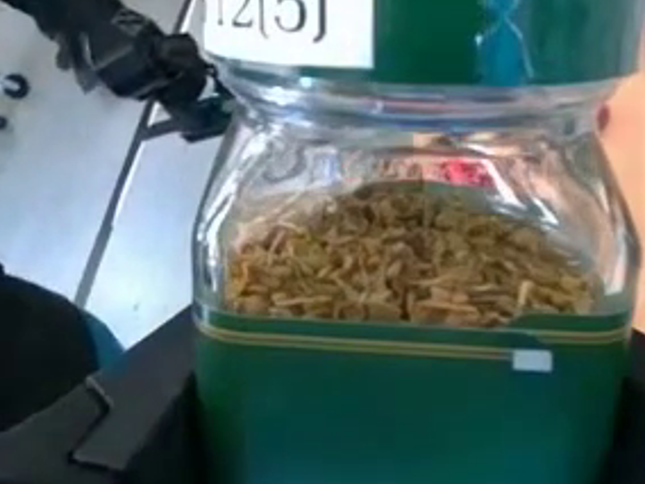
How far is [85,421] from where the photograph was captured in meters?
0.068

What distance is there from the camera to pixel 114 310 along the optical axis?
7.586 ft

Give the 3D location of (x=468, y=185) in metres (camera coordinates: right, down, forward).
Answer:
(0.013, -0.005, 0.068)

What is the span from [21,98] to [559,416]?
391.9cm

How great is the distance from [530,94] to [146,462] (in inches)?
1.81

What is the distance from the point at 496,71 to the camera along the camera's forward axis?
0.059m

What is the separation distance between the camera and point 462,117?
64 mm

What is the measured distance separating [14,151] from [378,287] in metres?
3.587

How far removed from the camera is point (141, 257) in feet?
7.763

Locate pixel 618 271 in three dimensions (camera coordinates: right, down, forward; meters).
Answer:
(0.028, 0.003, 0.071)

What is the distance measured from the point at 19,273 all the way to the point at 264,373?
9.657 feet

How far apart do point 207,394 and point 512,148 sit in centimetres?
3.9

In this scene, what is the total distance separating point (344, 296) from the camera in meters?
0.070

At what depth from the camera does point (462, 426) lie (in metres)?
0.071

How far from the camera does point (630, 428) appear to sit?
0.252ft

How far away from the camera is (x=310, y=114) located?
6.5cm

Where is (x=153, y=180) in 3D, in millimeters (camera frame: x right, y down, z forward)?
(-583, -215, 2539)

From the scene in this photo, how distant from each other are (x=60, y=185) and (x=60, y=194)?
5.2 centimetres
